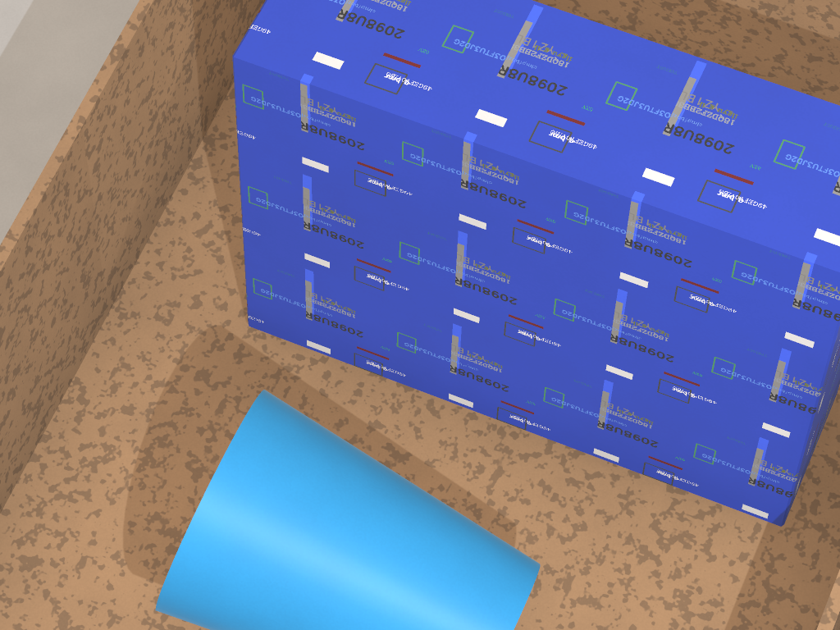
Report the depth value at the cup @ <333, 543>.
Answer: 87.7 cm
How much distance separates the camera from the spot at pixel <143, 188>?
Answer: 101.0 cm
depth from camera for the spot at pixel <817, 312>
Answer: 85.8 cm
Find the distance between the spot at pixel <3, 570> and the camera.
Answer: 97.5 cm
Range to the spot at pixel <89, 8>?
Answer: 109.1 cm
Looking at this photo, what's the depth of the spot at pixel <612, 229>?
Answer: 86.7 cm
